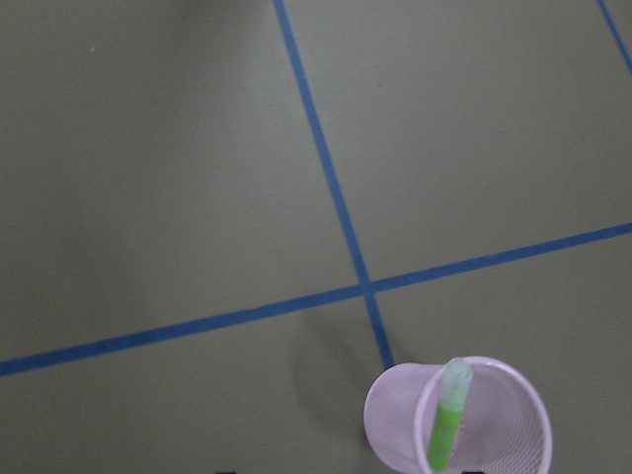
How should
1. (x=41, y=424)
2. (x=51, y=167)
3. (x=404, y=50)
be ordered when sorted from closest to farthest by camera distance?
1. (x=41, y=424)
2. (x=51, y=167)
3. (x=404, y=50)

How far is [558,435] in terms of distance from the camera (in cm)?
38.6

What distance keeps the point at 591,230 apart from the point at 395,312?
0.745 feet

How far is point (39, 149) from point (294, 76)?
0.720 ft

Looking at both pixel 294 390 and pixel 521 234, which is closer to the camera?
pixel 294 390

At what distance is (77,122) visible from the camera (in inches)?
14.23

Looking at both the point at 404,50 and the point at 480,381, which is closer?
the point at 480,381

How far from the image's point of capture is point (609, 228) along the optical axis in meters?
0.457

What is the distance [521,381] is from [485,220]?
0.558 ft

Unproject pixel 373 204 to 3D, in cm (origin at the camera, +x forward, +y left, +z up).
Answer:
(40.3, -5.1, 3.0)

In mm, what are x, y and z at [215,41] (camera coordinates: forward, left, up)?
(409, 90, 176)

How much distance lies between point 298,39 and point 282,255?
20.8 centimetres

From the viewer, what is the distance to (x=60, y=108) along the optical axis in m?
0.361

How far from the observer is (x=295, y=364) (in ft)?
1.153

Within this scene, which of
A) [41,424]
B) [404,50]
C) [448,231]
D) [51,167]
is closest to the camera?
[41,424]

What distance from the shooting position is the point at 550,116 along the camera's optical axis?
477 mm

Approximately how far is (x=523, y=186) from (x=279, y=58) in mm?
262

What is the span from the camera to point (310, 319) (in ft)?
1.192

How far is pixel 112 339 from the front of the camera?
0.327 meters

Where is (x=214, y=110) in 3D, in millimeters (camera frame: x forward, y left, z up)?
(391, 86, 110)

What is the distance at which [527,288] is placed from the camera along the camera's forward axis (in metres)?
0.417

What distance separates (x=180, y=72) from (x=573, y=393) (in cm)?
44.0

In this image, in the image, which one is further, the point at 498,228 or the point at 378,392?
the point at 498,228
